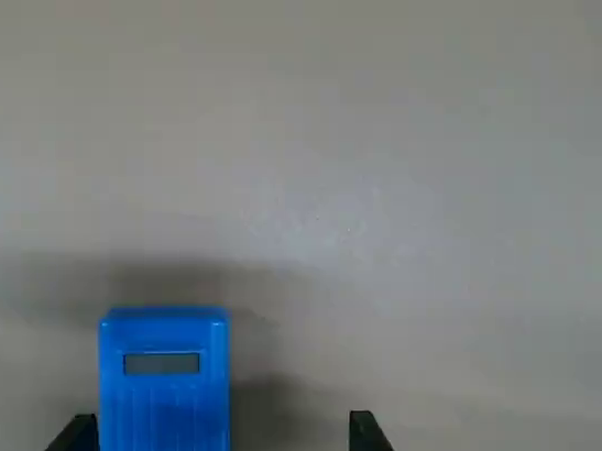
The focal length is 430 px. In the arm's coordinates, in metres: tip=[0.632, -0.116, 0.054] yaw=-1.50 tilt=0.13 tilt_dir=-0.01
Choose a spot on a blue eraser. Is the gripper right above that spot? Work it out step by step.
Blue eraser: pixel (165, 376)
Going straight down, the gripper lands at: (229, 401)
Offset right in the picture: about -0.025 m
Offset up in the picture: about 0.011 m
Picture right, in the arm's axes = (cos(yaw), sin(yaw)) = (cos(-1.50), sin(-1.50)) = (0.071, -0.997)
Picture up, in the arm's axes = (-sin(yaw), cos(yaw)) = (0.997, 0.071)
Move = offset right * picture right + offset up * picture up = -0.025 * (0.071, -0.997) + 0.011 * (0.997, 0.071) = (0.009, 0.026) m
Goal = tip + move = (0.632, -0.116) + (0.009, 0.026) = (0.641, -0.090) m
Length of the move = sqrt(0.009^2 + 0.026^2) = 0.028 m
Lined up (within 0.02 m)? 0.028 >= 0.02, so no
